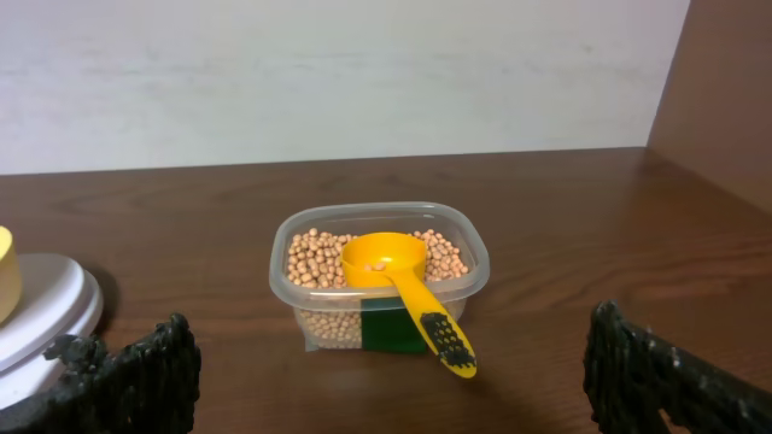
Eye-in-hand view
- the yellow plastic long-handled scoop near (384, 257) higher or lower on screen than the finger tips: higher
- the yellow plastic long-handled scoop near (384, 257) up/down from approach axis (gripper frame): 95 mm down
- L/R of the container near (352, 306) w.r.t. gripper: left
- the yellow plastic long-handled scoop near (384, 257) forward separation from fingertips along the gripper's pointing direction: 208 mm
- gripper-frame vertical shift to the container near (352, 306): 87 mm down
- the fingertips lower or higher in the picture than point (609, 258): lower
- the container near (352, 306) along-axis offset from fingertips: 133 mm
